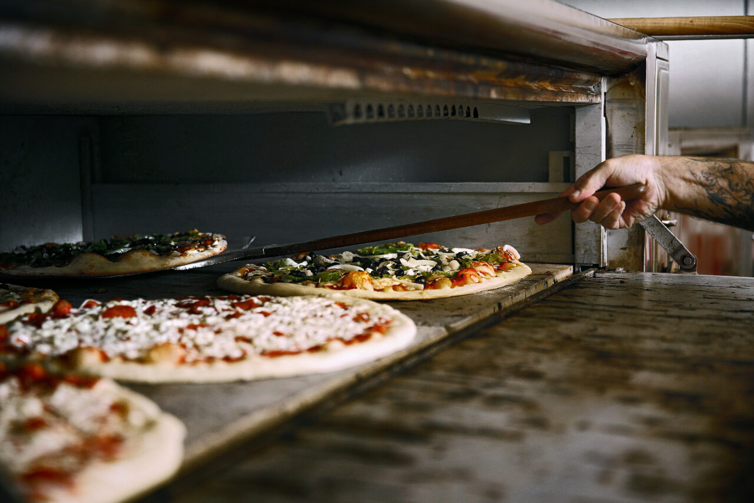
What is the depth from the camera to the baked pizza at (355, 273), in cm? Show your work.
Edge pixels: (224, 275), (530, 273)
Actual size across the view ~ 38.1 cm
Apparent size = sqrt((530 - 224)**2 + (275 - 273)**2) = 306 px
Focal length ~ 870 px
Depth = focal length * actual size / apparent size = 870 * 38.1 / 306 = 108.3 cm
